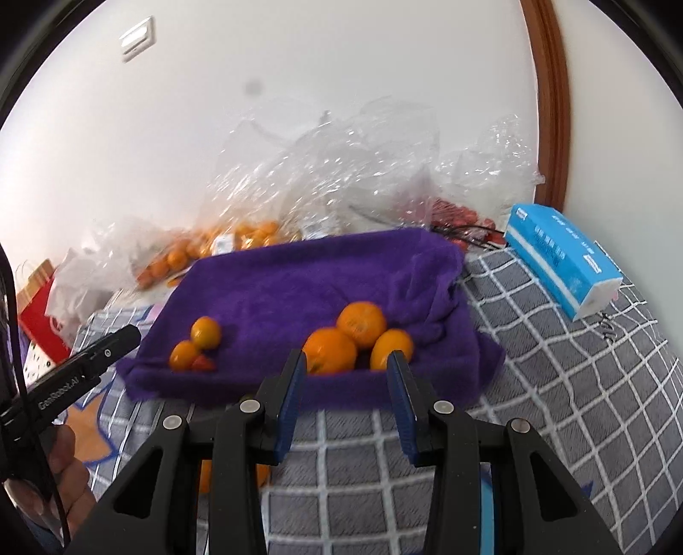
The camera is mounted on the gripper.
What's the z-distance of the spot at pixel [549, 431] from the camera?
Roughly 12.8cm.
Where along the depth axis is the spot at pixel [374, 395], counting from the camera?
It's about 17.7cm away.
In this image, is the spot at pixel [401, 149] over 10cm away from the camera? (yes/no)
Yes.
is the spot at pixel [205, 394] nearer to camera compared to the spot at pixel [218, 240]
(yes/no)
Yes.
